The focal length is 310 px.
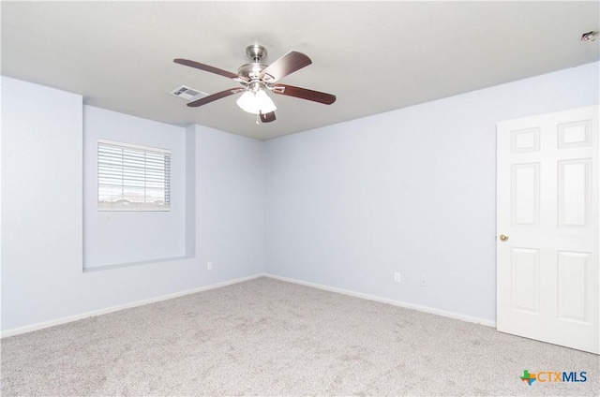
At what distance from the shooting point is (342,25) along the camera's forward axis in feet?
6.89

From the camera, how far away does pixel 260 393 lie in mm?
2010

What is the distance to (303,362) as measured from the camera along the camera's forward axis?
7.88ft

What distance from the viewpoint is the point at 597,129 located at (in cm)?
255

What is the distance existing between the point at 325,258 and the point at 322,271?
0.20 m

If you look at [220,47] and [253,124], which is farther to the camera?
[253,124]

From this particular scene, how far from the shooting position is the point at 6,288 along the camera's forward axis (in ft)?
9.52

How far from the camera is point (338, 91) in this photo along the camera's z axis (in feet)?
10.7

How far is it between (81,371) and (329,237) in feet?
10.4

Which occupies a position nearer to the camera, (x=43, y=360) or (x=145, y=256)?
(x=43, y=360)

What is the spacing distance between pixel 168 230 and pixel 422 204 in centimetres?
354

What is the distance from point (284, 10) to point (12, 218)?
3.15m

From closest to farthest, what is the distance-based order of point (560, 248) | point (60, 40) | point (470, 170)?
point (60, 40) < point (560, 248) < point (470, 170)

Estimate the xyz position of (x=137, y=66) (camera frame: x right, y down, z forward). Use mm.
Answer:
(-1419, -1157, 2684)

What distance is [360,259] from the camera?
420cm

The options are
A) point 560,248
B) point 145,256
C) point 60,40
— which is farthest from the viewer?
point 145,256

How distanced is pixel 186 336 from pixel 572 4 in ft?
12.6

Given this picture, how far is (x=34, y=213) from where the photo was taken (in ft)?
10.1

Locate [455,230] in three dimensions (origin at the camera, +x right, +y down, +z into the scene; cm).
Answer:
(170, 36, 338)

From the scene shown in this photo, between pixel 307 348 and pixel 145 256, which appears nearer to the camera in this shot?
pixel 307 348

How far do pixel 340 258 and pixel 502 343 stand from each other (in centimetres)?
212

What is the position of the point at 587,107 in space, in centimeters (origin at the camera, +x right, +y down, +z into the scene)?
(242, -77, 259)

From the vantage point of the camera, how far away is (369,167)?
4125mm
